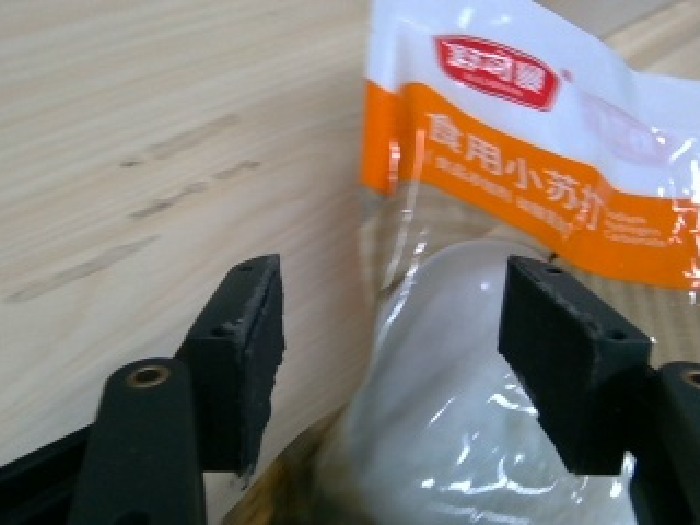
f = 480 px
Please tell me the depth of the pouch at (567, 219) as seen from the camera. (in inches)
7.0 in
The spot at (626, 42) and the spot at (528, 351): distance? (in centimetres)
27.0 cm
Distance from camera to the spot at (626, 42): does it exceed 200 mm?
yes
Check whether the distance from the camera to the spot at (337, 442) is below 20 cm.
yes
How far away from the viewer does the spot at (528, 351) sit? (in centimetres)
9.0 cm
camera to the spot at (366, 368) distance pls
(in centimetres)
14.3 cm
